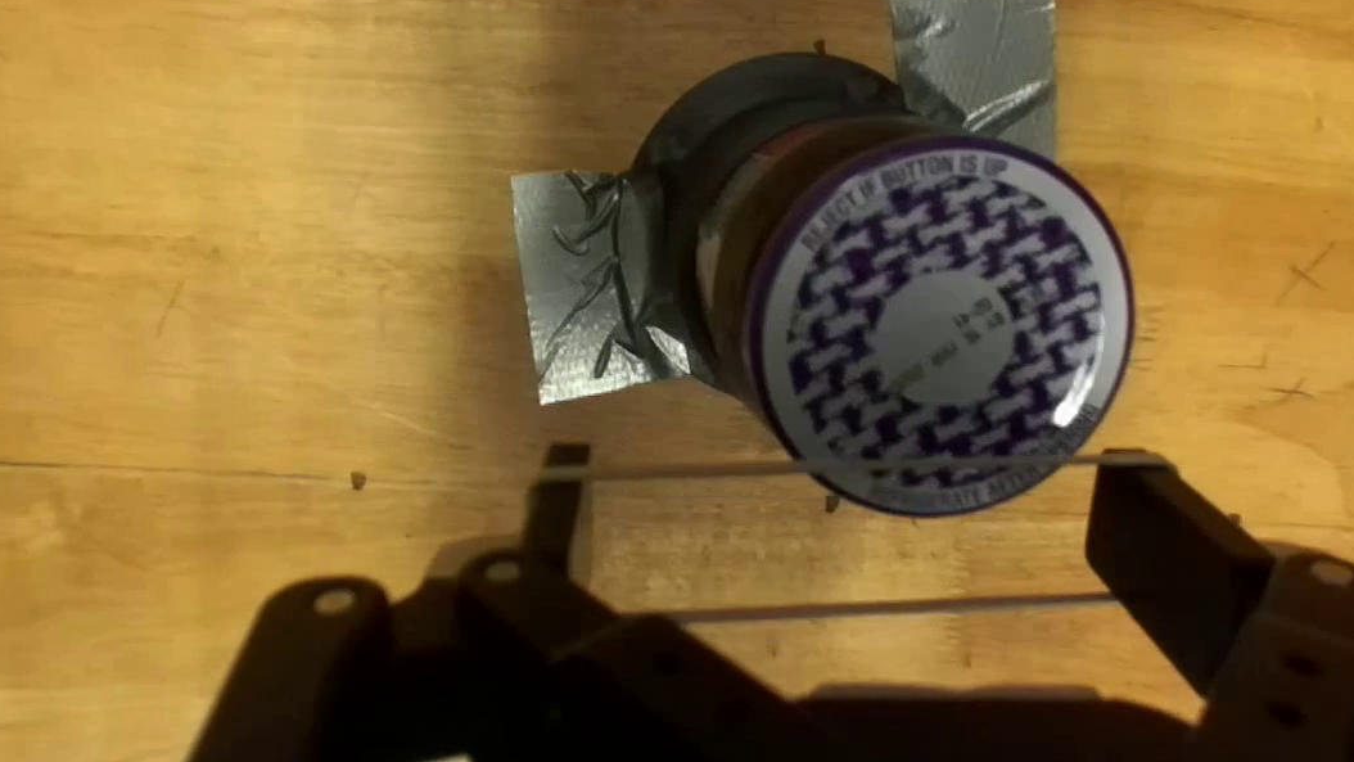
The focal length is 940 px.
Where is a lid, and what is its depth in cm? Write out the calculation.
Location: (939, 301)
Edge pixels: (751, 301), (1130, 292)
Size in the image = √((1130 − 751)² + (301 − 292)²) = 379 px
Real size ≈ 6.3 cm
Distance from the camera = focal length × real size ÷ size in the image = 940 × 6.3 ÷ 379 = 15.6 cm
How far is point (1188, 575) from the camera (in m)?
0.131
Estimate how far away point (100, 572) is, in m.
0.305
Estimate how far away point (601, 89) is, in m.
0.271
